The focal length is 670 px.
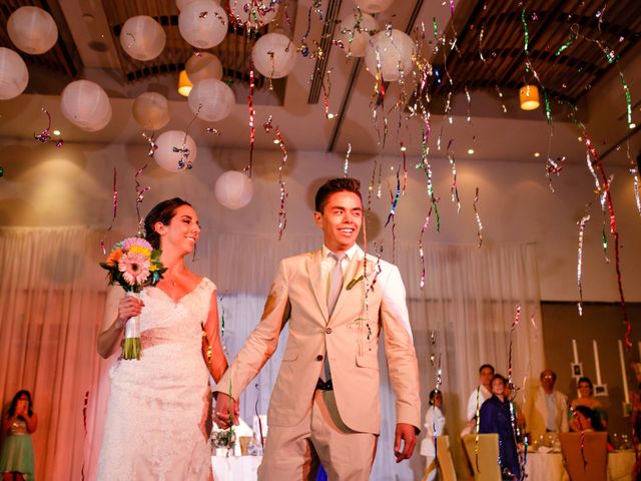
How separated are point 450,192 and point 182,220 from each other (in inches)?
281

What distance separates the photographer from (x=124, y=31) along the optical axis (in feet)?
18.5

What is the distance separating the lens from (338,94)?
799 centimetres

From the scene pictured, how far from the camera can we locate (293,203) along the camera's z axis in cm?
971

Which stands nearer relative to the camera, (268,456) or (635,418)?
(268,456)

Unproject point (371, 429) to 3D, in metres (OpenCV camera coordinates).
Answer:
(0.20, 0.73, 2.60)

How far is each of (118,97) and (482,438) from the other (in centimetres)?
572

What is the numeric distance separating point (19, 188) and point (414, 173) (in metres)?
5.64

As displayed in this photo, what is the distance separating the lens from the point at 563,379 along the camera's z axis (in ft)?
32.8

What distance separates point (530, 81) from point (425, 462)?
5254 millimetres

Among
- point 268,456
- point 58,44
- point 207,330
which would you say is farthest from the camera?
point 58,44

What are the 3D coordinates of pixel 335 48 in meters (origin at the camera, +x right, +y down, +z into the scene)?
(0.15, -2.01, 7.01)

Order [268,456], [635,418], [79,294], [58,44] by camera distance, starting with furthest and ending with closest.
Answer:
[79,294], [58,44], [635,418], [268,456]

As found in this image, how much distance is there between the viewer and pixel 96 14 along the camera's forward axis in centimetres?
693

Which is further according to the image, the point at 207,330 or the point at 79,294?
the point at 79,294

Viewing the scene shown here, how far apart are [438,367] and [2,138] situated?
6871 mm

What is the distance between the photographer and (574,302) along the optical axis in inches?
397

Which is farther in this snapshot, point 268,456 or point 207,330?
point 207,330

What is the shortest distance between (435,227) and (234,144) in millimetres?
3209

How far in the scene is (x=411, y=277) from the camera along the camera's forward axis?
9.70m

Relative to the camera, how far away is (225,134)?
370 inches

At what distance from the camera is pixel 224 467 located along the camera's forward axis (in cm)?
493

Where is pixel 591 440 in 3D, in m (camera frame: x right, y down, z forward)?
(2.41, 1.78, 5.96)
